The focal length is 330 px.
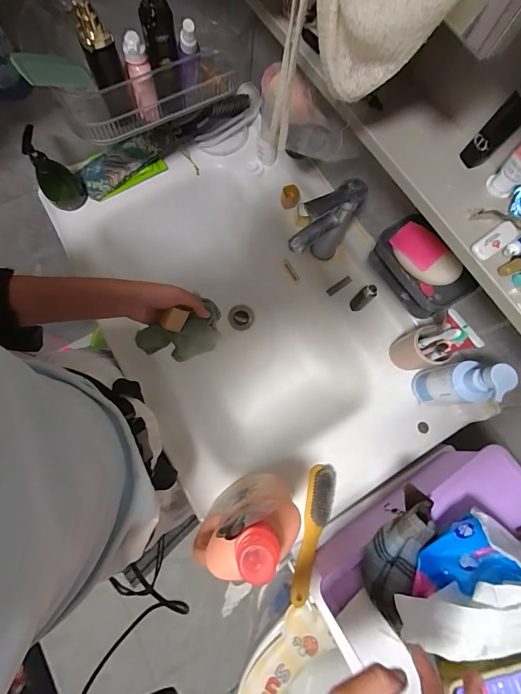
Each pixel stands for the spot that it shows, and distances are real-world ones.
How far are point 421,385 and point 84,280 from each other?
0.538 meters

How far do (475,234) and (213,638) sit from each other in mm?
1408

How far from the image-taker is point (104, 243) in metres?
0.653

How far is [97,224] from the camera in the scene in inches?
25.00

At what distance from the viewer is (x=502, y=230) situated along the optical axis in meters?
0.323

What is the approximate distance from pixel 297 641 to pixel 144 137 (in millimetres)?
1141

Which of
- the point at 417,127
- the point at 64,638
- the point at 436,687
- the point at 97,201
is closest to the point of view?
the point at 436,687

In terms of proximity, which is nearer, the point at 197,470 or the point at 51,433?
the point at 51,433

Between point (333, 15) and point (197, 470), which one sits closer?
point (333, 15)

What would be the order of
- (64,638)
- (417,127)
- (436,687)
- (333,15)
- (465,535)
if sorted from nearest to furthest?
(333,15) → (436,687) → (417,127) → (465,535) → (64,638)

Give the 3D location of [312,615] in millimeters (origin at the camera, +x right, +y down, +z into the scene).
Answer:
(119, 622, 843)

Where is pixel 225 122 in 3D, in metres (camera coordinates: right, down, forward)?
(-0.073, -0.469, 0.654)

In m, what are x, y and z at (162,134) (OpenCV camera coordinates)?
(-0.197, -0.426, 0.622)

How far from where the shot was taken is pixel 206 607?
122.9cm

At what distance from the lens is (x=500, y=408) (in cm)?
56.6

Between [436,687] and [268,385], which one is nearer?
[436,687]

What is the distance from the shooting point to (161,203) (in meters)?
0.662

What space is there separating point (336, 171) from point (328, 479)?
524 millimetres

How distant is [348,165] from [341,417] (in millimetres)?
441

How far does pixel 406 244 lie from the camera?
433 millimetres

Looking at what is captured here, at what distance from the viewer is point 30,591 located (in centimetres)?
22.2

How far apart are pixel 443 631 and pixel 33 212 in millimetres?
951

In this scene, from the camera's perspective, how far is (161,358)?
59.4cm
